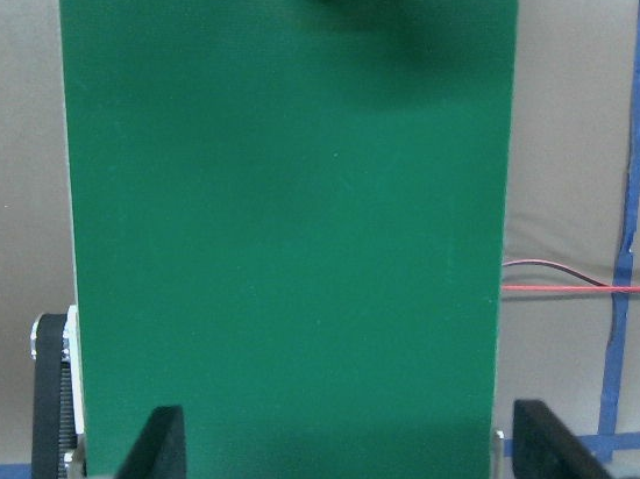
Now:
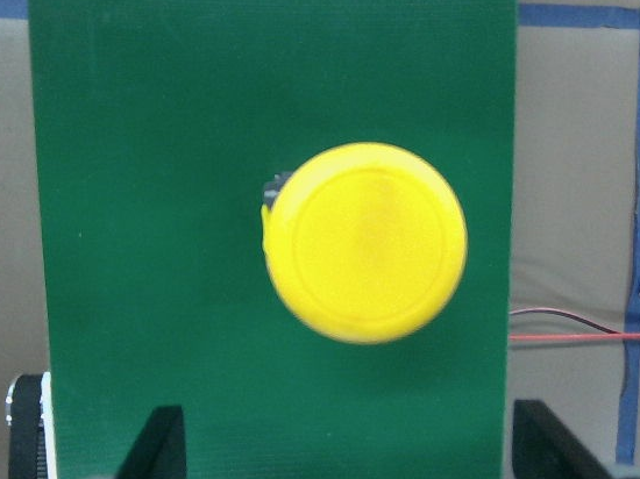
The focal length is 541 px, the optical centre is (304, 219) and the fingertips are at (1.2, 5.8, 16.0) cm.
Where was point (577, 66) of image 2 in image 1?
[577, 28]
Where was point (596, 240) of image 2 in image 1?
[589, 197]
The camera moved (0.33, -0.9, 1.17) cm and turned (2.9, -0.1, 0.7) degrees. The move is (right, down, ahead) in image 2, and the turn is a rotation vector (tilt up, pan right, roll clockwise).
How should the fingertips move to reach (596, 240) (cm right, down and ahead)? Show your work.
Same point in image 1: (589, 197)
Lens distortion: small
With the camera's turn undone = (589, 197) rotated by (-2.9, 0.1, -0.7) degrees = (590, 221)
Shift in y = 221 - 240 = -19 px
Pixels from centre = 221 - 219 = 2 px
Depth = (focal length * move down - pixels from centre * move ahead) / shift = (541 * (-0.9) - 2 * 1.17) / (-19) = (-486.9 - 2.34) / (-19) = -489.24 / (-19) = 25.7 cm
Right of the camera = (x - centre x) * depth / focal length = (596 - 304) * 25.7 / 541 = 13.9 cm
Down from the camera = (y - centre y) * depth / focal length = (240 - 219) * 25.7 / 541 = 1.0 cm
From the fingertips = (right, down, depth) - fingertips = (13.9, 1.0, 25.7) - (1.2, 5.8, 16.0) = (12.7, -4.8, 9.7) cm
Is that point where the fingertips would close? no
